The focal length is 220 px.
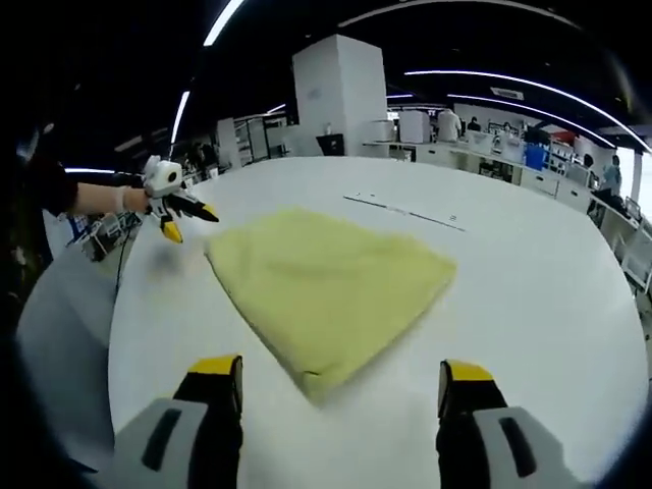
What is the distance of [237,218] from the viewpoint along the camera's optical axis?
46.7 centimetres

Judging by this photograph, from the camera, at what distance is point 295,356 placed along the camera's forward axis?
158 millimetres

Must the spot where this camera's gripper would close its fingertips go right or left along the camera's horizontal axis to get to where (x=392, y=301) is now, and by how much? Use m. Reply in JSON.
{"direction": "right", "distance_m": 0.042}

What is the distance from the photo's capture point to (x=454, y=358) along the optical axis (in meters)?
0.145

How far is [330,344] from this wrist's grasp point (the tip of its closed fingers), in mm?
43

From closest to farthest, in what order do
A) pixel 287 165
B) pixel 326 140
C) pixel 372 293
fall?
1. pixel 372 293
2. pixel 287 165
3. pixel 326 140

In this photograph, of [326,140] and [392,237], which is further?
[326,140]

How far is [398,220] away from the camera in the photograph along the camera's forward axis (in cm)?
36.8

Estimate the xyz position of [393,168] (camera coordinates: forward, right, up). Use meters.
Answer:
(0.784, 0.224, 0.362)

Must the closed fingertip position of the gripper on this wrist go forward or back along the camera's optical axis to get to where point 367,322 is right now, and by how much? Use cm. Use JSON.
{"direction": "forward", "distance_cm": 5.4}

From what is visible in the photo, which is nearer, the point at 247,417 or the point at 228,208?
the point at 247,417

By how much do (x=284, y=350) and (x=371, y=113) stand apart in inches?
130.41

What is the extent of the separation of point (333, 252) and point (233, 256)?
0.159 metres

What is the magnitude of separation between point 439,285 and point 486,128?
22.330ft

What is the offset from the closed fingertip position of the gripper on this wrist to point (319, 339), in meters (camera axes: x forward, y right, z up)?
(0.042, -0.027, -0.012)

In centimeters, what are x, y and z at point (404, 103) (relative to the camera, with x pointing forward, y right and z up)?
(481.8, 195.9, 454.5)

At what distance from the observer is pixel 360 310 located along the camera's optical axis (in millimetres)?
194

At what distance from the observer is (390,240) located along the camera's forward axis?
0.306 meters

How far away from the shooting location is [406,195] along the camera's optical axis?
0.490 meters

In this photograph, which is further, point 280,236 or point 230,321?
point 280,236

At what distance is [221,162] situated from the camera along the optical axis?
15.885 feet

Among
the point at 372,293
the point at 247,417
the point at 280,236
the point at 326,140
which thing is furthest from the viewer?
the point at 326,140

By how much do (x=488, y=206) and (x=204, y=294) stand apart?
592mm

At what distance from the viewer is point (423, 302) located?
19.6cm

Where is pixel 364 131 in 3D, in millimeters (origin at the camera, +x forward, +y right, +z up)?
(2629, 374, 1795)

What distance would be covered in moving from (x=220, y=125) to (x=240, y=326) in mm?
6407

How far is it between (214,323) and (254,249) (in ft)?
0.484
